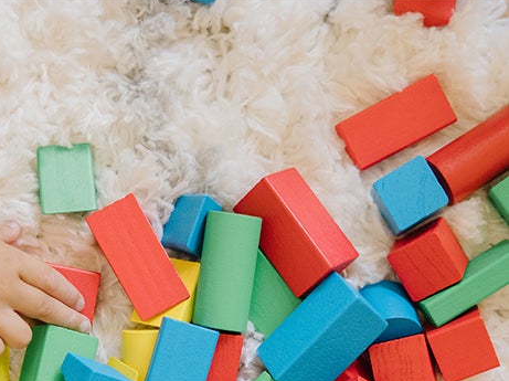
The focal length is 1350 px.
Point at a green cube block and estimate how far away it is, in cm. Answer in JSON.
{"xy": [66, 179], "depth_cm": 75.4}
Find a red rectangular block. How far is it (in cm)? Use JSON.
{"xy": [137, 256], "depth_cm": 74.9}
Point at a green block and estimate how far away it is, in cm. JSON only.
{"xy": [44, 379], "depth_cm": 73.8}
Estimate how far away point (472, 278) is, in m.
0.753
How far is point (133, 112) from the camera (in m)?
0.764
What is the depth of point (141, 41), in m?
0.764
